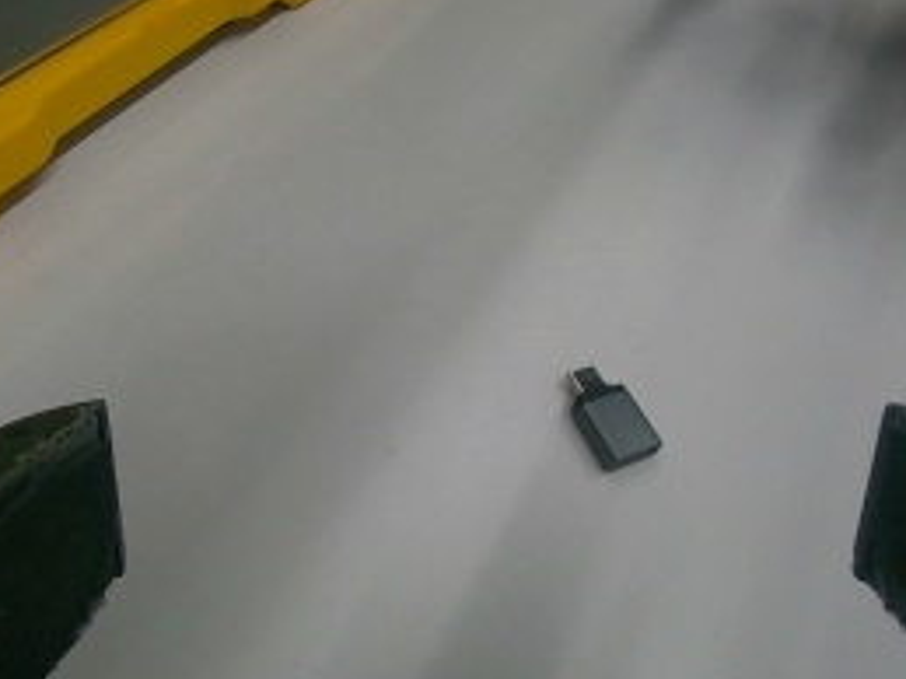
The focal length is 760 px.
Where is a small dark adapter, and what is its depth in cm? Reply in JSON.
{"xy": [624, 439], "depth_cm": 17.8}
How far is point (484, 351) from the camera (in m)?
0.197
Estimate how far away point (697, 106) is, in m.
0.274
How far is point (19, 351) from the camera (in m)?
0.180
